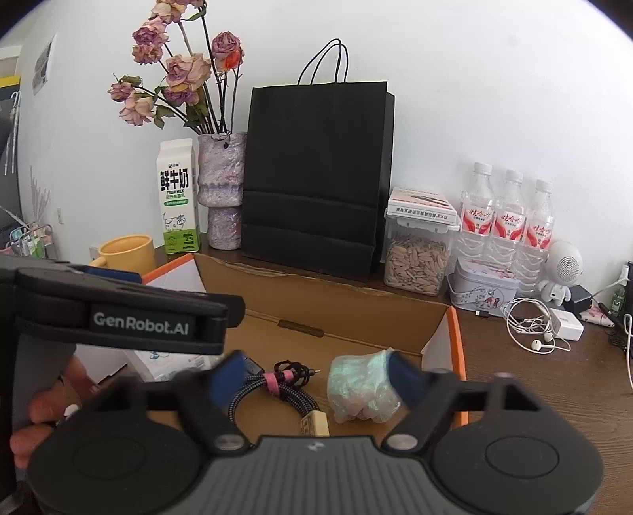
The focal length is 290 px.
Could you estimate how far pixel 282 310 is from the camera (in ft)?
1.167

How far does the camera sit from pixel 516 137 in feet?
1.277

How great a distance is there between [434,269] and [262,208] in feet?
1.042

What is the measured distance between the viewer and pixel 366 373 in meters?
0.213

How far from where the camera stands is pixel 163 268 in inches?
12.63

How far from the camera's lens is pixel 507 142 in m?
0.400

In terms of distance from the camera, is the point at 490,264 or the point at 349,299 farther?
the point at 490,264

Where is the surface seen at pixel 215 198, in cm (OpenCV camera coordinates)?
(-19.6, -17.0, 52.8)

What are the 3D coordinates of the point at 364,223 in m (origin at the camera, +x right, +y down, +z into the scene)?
(0.075, -0.099, 0.454)

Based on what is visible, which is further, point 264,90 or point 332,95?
point 264,90

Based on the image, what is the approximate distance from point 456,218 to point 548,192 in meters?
0.211

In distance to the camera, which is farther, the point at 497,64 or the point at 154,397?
the point at 497,64

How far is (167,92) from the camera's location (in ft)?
1.261

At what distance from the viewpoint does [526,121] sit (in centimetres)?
36.8

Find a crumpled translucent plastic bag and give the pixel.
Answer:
(362, 386)

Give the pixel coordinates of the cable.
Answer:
(276,386)

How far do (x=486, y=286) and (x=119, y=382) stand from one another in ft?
1.493

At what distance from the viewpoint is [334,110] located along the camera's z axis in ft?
1.330

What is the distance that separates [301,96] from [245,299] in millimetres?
343
